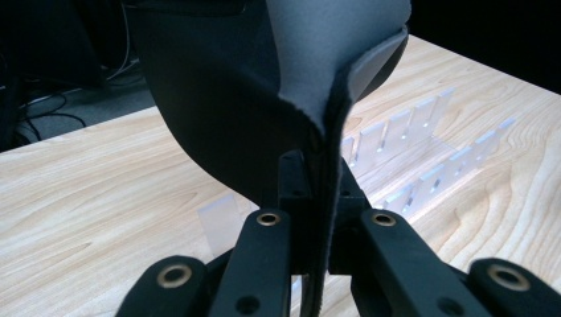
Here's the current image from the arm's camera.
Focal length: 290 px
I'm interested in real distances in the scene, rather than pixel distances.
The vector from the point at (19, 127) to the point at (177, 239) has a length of 1.6 meters.
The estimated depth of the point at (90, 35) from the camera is 1.5 meters.
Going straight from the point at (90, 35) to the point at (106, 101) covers 0.4 meters.
